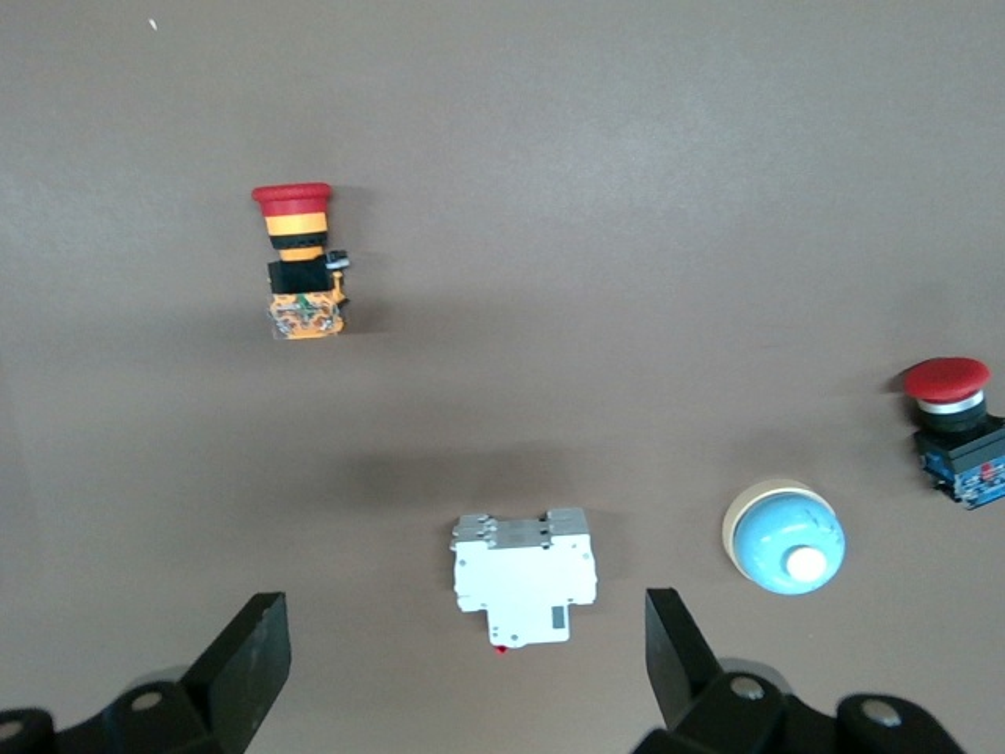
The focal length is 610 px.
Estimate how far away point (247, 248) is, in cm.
32.8
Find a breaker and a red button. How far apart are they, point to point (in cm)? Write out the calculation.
Breaker: at (523, 574), depth ≈ 33.3 cm
Red button: at (957, 432), depth ≈ 32.9 cm
Gap in the image plane ≈ 24.9 cm
Depth gap = 33.3 - 32.9 = 0.4 cm
Distance = sqrt(gap in the image plane^2 + depth gap^2) = sqrt(24.9^2 + 0.4^2) = 24.9 cm
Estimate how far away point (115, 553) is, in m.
0.369
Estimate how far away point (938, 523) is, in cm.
36.3
